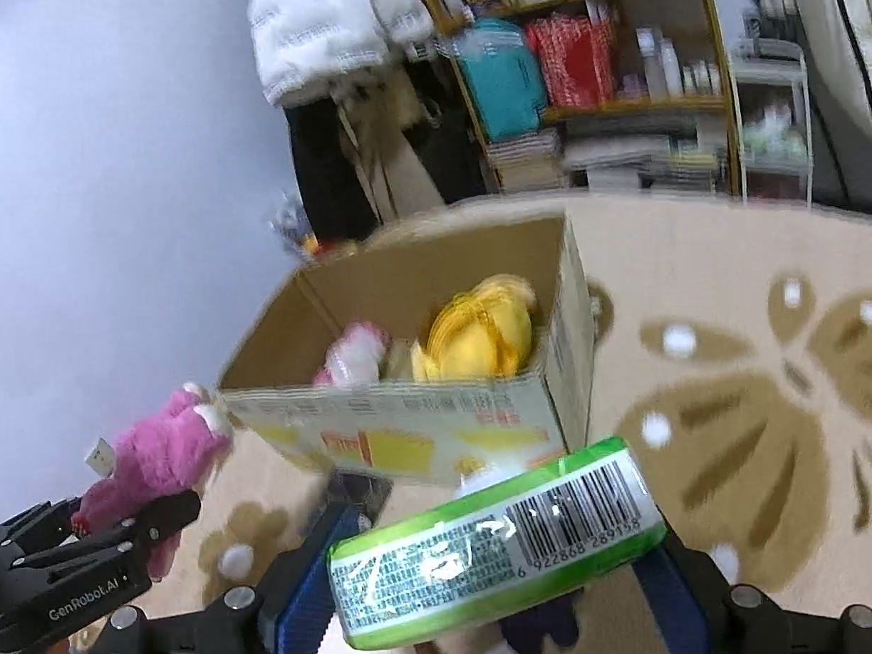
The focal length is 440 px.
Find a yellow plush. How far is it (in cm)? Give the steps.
Pixel: (480, 336)
Edge pixels: (430, 329), (532, 324)
Apparent size = sqrt((532 - 430)^2 + (329 - 324)^2) = 102 px
True size ≈ 7.2 cm
Distance from the camera = focal length * true size / apparent size = 440 * 7.2 / 102 = 31.1 cm
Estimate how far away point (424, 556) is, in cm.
9.0
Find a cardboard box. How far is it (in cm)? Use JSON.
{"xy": [437, 432], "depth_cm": 24.4}
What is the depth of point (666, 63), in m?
0.83
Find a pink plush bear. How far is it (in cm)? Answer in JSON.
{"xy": [164, 455], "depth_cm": 16.2}
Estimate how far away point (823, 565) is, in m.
0.18
